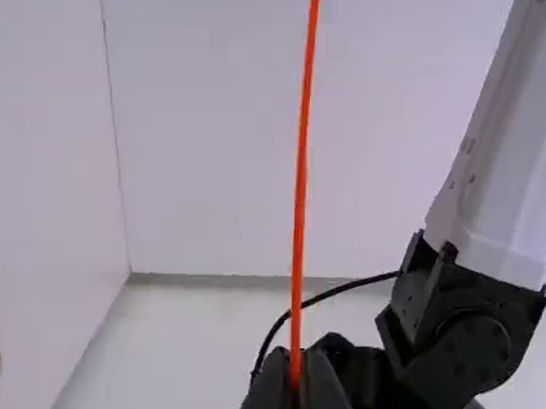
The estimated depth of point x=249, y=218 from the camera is 88.8 cm.
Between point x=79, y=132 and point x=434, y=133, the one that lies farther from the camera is point x=434, y=133.
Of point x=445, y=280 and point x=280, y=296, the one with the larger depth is point x=280, y=296.
